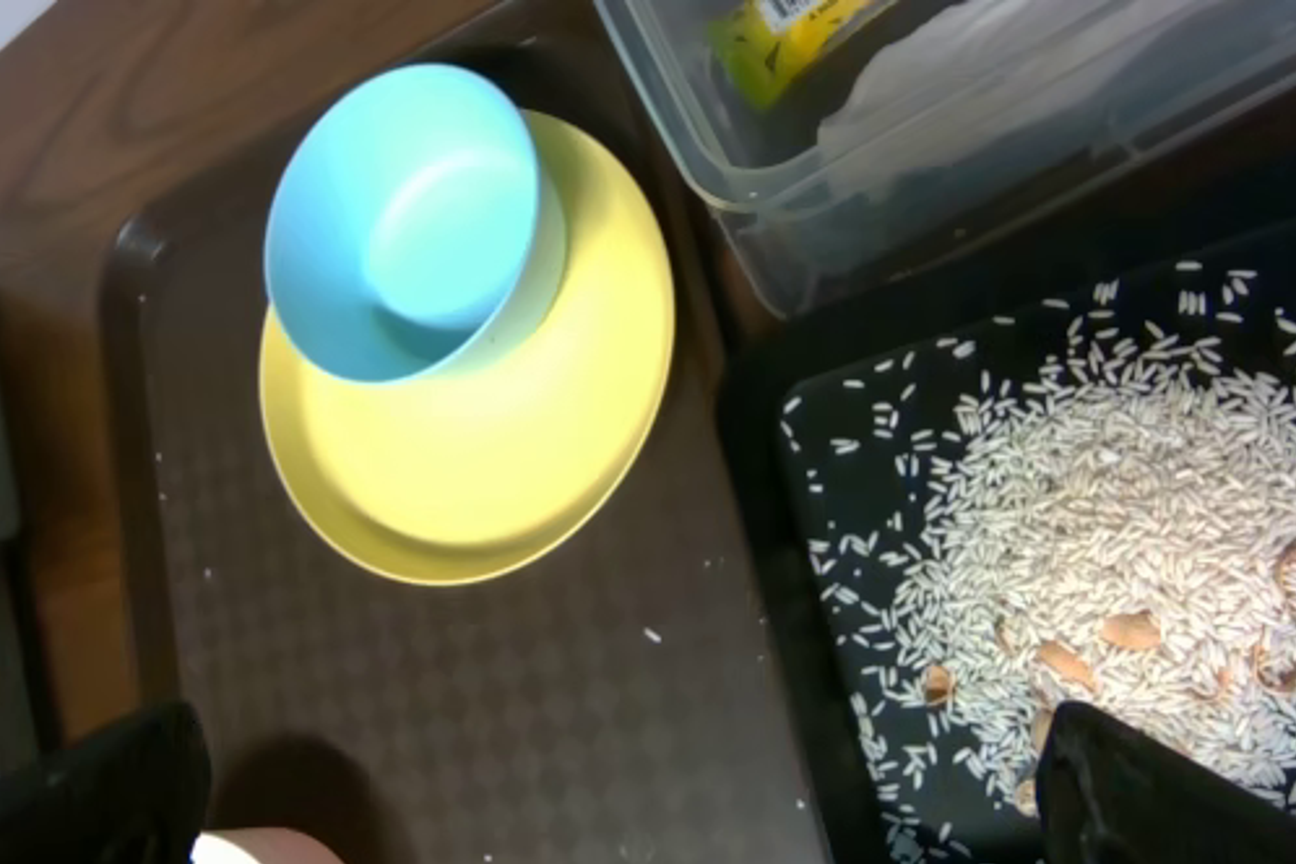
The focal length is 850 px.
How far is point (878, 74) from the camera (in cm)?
26.2
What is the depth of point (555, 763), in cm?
30.6
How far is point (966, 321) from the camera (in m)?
0.266
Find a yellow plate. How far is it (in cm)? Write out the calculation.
Location: (448, 472)
Opposite edges: (302, 514), (663, 236)
Size in the image = √((663 − 302)² + (514 − 236)²) = 456 px
Actual size ≈ 18.2 cm
Depth = focal length × actual size / size in the image = 850 × 18.2 / 456 = 33.9 cm
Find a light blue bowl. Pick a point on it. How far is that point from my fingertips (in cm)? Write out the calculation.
Where the fingertips would meet: pixel (609, 775), depth ≈ 9.5 cm
Light blue bowl: pixel (415, 225), depth ≈ 35.0 cm
Ahead = object depth − fingertip depth = 35.0 − 9.5 = 25.5 cm
Right of the fingertips ≈ -8.1 cm
Down from the fingertips ≈ -13.4 cm
Total distance = √(ahead² + right² + down²) = √(25.5² + (-8.1)² + (-13.4)²) = 29.9 cm
